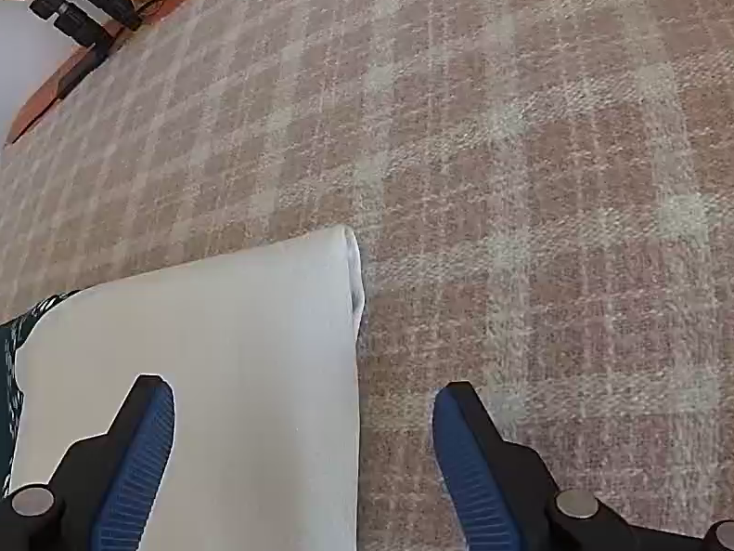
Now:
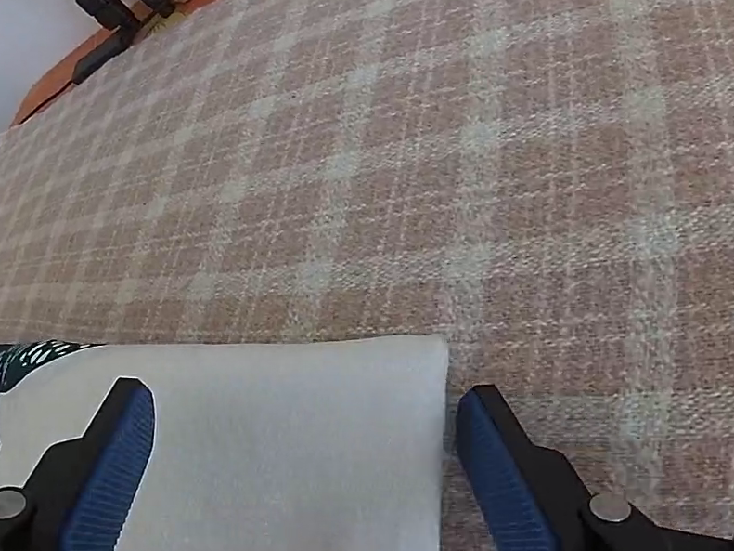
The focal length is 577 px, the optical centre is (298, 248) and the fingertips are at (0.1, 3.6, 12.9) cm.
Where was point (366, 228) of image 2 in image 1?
[298, 160]
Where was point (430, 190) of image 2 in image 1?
[343, 123]
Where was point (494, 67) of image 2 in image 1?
[388, 25]
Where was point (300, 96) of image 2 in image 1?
[246, 74]
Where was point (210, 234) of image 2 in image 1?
[183, 191]
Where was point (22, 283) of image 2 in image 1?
[30, 271]
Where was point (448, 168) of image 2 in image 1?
[356, 105]
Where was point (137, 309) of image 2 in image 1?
[131, 262]
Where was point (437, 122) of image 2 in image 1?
[347, 73]
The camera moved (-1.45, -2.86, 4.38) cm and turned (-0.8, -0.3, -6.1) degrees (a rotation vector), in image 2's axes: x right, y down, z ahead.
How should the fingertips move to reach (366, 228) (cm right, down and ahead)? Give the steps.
In image 1: (298, 160)
Lens distortion: small
Without the rotation = (298, 160) rotated by (0.8, 0.3, 6.1) degrees = (311, 152)
Disparity in y = 152 - 228 = -76 px
Pixels from centre = 152 - 248 = -96 px
Depth = (focal length * move down - pixels from centre * move ahead) / disparity = (577 * (-2.86) - (-96) * 4.38) / (-76) = (-1650.22 - (-420.48)) / (-76) = -1229.74 / (-76) = 16.2 cm
Right of the camera = (x - centre x) * depth / focal length = (366 - 298) * 16.2 / 577 = 1.9 cm
Down from the camera = (y - centre y) * depth / focal length = (228 - 248) * 16.2 / 577 = -0.6 cm
From the fingertips = (right, down, depth) - fingertips = (1.9, -0.6, 16.2) - (0.1, 3.6, 12.9) = (1.8, -4.2, 3.3) cm
Is that point where the fingertips would close? no
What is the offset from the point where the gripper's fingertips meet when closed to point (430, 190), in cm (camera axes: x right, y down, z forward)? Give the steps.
In image 1: (343, 123)
Lens distortion: small
Without the rotation = (343, 123) rotated by (0.8, 0.3, 6.1) degrees = (360, 120)
Disparity in x = 360 - 430 = -70 px
Pixels from centre = 360 - 298 = 62 px
Depth = (focal length * move right - pixels from centre * move ahead) / disparity = (577 * (-1.45) - 62 * 4.38) / (-70) = (-836.65 - 271.56) / (-70) = -1108.21 / (-70) = 15.8 cm
Right of the camera = (x - centre x) * depth / focal length = (430 - 298) * 15.8 / 577 = 3.6 cm
Down from the camera = (y - centre y) * depth / focal length = (190 - 248) * 15.8 / 577 = -1.6 cm
From the fingertips = (right, down, depth) - fingertips = (3.6, -1.6, 15.8) - (0.1, 3.6, 12.9) = (3.5, -5.2, 2.9) cm
Is that point where the fingertips would close? no
